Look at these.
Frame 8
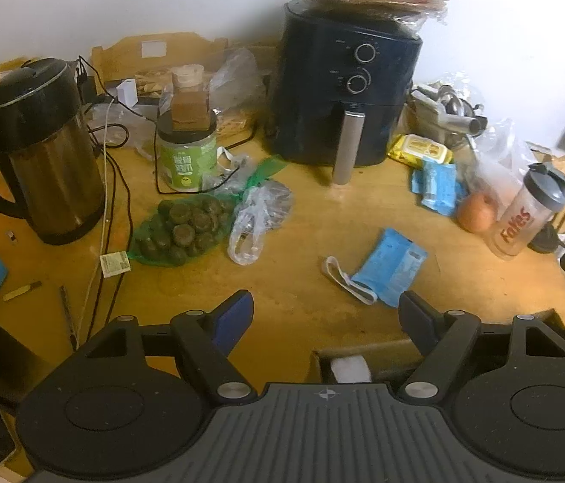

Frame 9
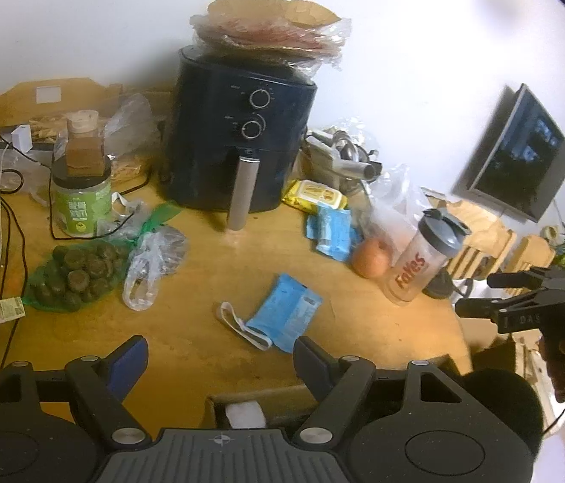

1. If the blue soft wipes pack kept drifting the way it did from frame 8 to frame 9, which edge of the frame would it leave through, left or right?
left
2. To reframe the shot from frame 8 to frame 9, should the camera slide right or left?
right
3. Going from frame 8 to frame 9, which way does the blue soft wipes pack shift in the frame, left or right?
left
